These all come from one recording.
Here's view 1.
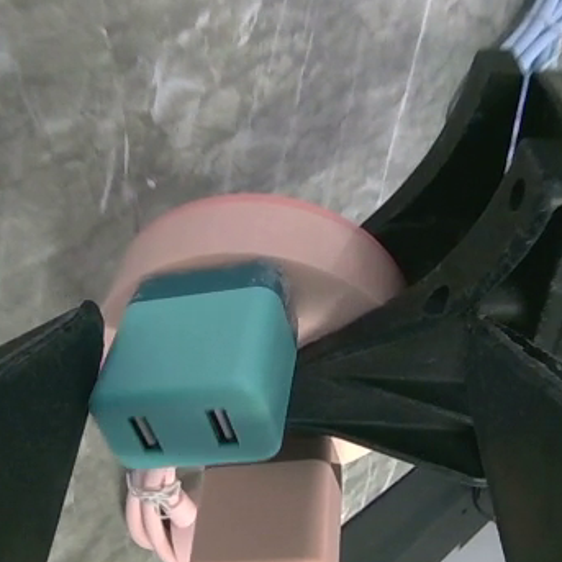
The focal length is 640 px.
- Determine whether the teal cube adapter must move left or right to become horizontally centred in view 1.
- right
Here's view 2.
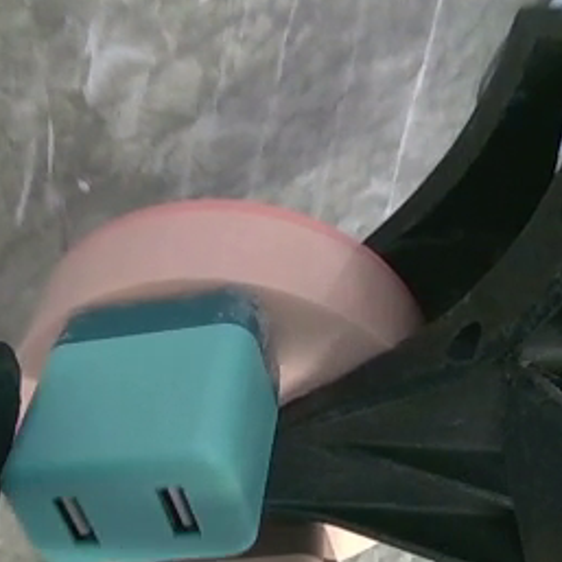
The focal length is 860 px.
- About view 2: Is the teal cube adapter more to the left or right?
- left
